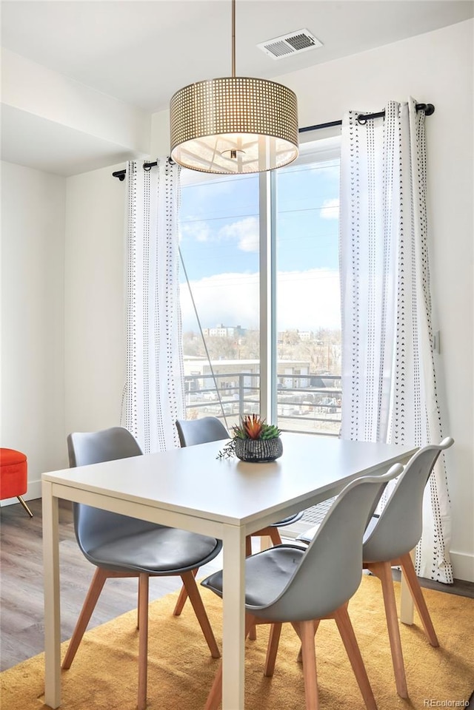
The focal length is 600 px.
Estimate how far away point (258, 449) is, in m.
2.275
